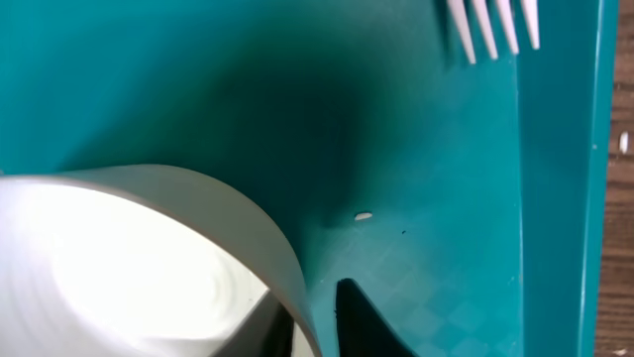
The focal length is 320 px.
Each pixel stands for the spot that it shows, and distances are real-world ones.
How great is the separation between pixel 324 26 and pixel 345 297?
3.03 inches

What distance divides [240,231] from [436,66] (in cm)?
7.7

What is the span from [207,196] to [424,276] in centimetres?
8.4

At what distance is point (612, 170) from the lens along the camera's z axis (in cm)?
10.7

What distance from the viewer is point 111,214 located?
0.11 metres

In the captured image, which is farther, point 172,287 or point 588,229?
point 172,287

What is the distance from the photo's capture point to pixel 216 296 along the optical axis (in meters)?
0.12

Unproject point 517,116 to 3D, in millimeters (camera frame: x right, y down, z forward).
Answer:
(64, -19, 100)

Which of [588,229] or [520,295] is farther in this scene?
[520,295]

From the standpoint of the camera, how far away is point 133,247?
0.363ft

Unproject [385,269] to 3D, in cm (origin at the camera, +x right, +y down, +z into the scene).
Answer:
(2.7, 3.5, 12.1)

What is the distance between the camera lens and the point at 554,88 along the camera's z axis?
0.305 feet

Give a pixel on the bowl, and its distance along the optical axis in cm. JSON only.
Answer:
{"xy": [129, 258], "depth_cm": 11.2}

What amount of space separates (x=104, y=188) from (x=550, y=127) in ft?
0.45

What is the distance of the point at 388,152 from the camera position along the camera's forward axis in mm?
107

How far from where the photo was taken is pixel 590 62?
3.29 inches

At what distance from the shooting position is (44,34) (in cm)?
10.3
